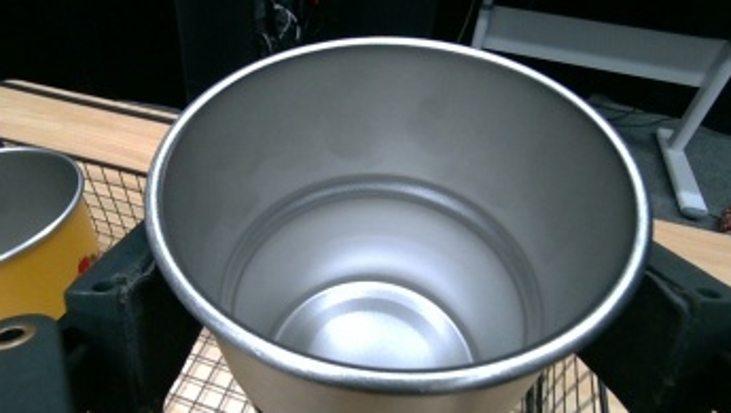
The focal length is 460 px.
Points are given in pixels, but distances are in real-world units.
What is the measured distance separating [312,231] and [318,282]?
0.017 meters

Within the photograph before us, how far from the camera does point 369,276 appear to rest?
0.127 metres

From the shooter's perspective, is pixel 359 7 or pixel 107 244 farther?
pixel 359 7

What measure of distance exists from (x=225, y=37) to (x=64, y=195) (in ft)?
3.923

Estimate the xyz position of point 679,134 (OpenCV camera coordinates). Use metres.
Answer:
(1.022, -0.235, 1.563)

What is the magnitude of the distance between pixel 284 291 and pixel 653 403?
3.08 inches

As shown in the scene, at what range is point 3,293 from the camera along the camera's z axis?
17.5 centimetres

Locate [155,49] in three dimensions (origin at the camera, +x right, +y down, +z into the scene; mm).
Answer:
(-608, -454, 1303)

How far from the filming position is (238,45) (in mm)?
1341

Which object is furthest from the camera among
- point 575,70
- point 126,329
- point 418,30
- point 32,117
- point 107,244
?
point 575,70

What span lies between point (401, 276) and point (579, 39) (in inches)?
64.93

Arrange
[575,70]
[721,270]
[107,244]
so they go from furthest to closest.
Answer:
[575,70] > [721,270] > [107,244]

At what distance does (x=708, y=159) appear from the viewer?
1625 mm

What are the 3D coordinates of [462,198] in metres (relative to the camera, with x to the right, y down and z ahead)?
(0.022, -0.002, 0.106)

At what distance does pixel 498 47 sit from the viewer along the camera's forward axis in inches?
63.85

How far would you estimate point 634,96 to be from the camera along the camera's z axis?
6.219 feet

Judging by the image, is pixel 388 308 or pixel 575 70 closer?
pixel 388 308

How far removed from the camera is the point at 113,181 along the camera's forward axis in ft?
1.243

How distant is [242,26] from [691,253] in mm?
1268

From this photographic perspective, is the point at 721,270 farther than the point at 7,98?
No

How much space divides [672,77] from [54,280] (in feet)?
5.862

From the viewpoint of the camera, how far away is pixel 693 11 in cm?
158.9

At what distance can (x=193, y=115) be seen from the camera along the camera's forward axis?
75 mm
